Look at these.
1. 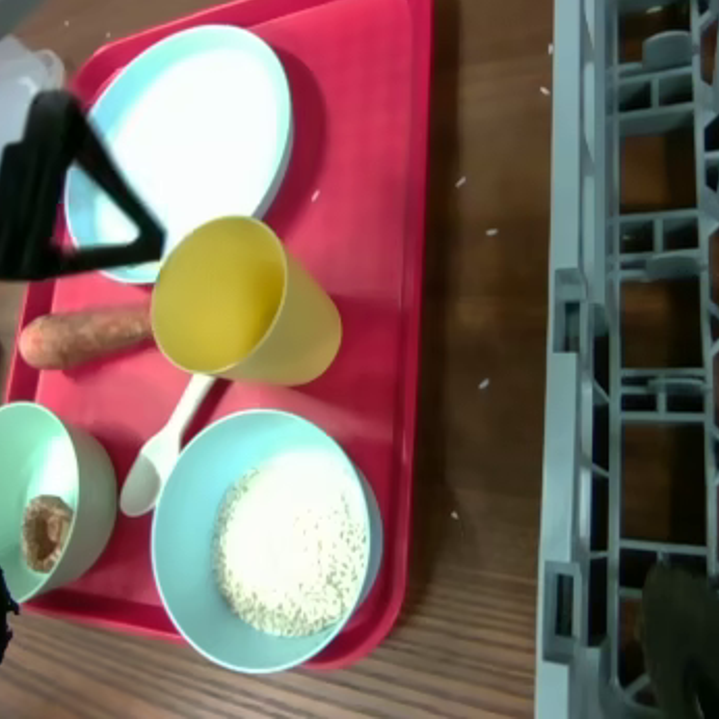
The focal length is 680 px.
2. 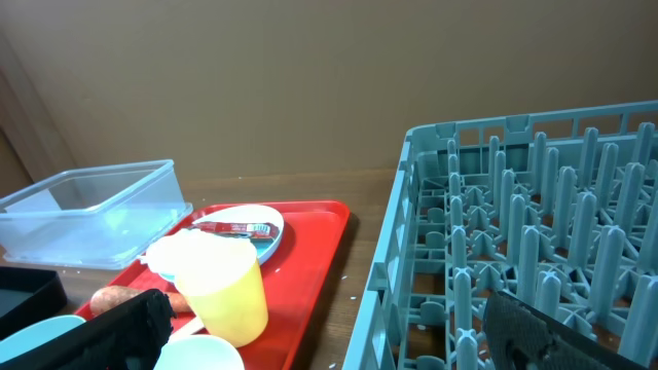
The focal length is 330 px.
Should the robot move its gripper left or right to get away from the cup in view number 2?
Right.
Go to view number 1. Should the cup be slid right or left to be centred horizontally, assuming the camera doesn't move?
Right.
